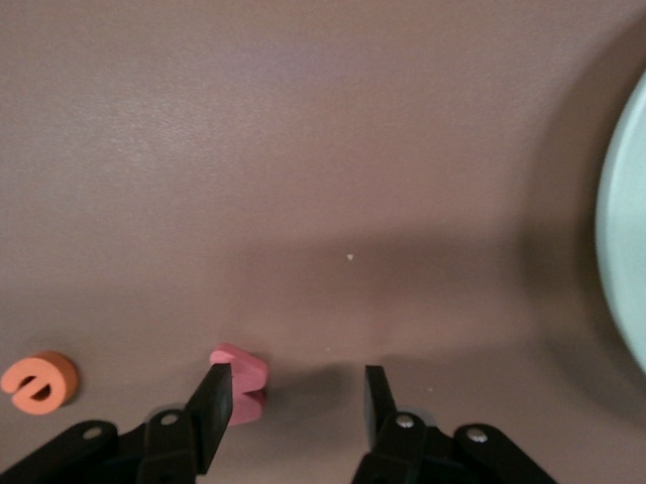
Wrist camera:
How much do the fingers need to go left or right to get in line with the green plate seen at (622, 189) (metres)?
0.120 metres to the right
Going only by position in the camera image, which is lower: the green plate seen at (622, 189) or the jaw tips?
the jaw tips
